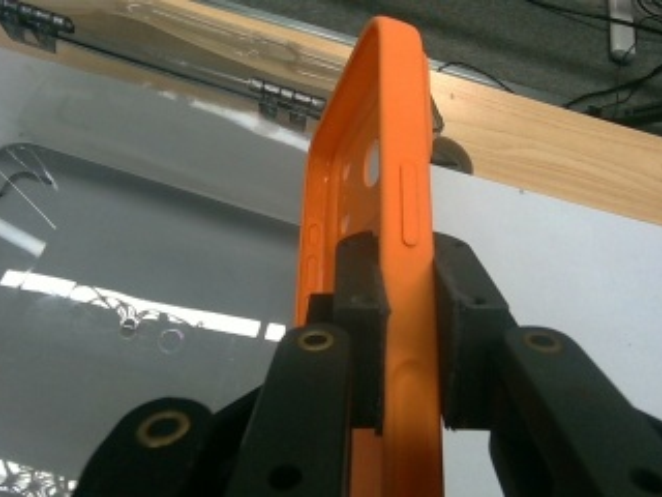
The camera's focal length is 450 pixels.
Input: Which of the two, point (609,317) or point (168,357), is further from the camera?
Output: point (609,317)
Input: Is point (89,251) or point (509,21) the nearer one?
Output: point (89,251)
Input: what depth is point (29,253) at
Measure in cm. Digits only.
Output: 23.9
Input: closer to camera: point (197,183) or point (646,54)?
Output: point (197,183)
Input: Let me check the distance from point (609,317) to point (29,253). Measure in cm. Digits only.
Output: 32.8
